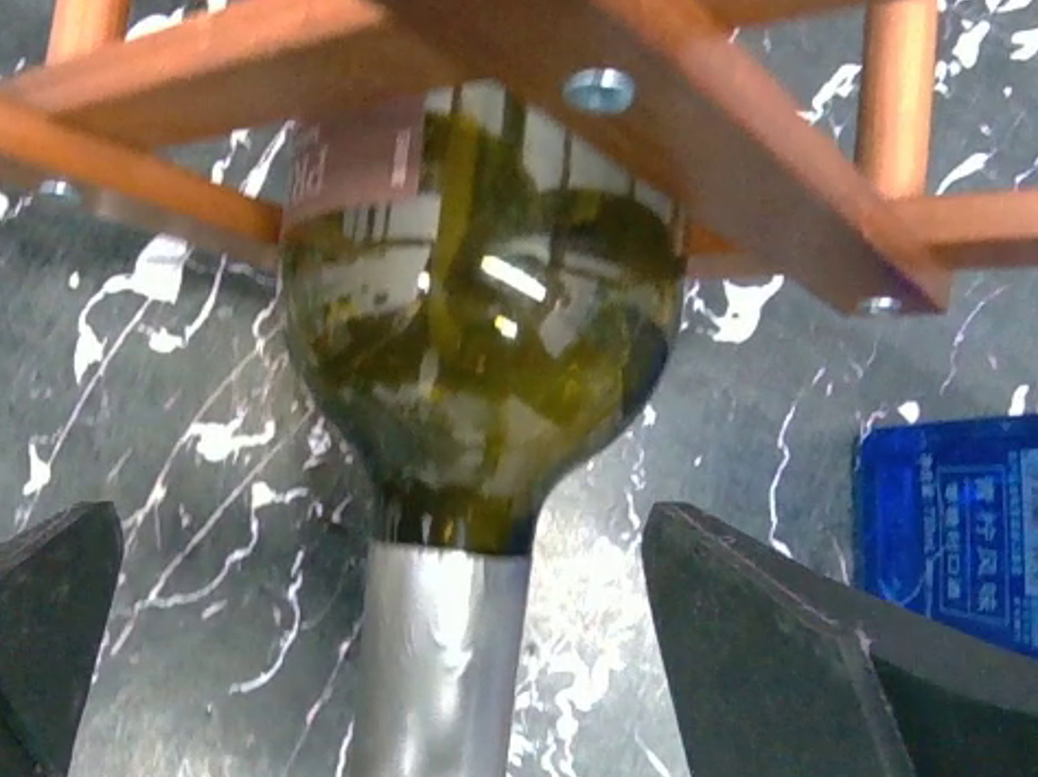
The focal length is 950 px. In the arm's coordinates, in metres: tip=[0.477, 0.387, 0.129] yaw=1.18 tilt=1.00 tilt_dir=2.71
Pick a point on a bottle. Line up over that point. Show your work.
Bottle: pixel (476, 241)
Spot straight below the gripper: (374, 520)
Gap right in the picture ~ 0.016 m
Gap up in the picture ~ 0.043 m
Picture right, in the arm's axes = (cos(yaw), sin(yaw)) = (cos(1.18), sin(1.18)) = (0.381, 0.925)
Picture up, in the arm's axes = (-sin(yaw), cos(yaw)) = (-0.925, 0.381)
Move = gap right * picture right + gap up * picture up = 0.016 * (0.381, 0.925) + 0.043 * (-0.925, 0.381) = (-0.034, 0.031) m
New position = tip + move = (0.477, 0.387) + (-0.034, 0.031) = (0.443, 0.418) m
Length of the move = sqrt((-0.034)**2 + 0.031**2) = 0.046 m
Already lined up (within 0.02 m)? 0.046 >= 0.02, so no
